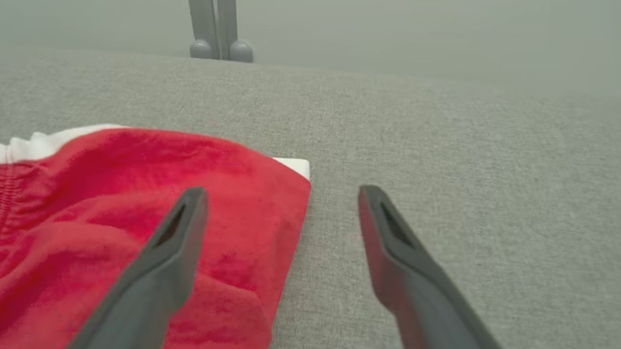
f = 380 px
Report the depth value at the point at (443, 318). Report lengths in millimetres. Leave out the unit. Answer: 72
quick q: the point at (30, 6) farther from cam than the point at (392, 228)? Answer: yes
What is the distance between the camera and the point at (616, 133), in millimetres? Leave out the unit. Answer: 299
